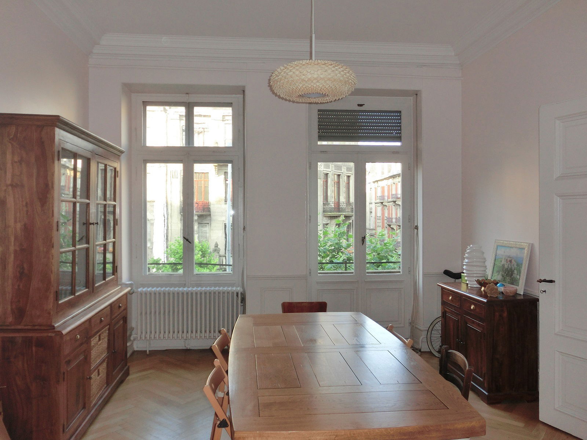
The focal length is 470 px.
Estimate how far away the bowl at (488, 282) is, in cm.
448.1
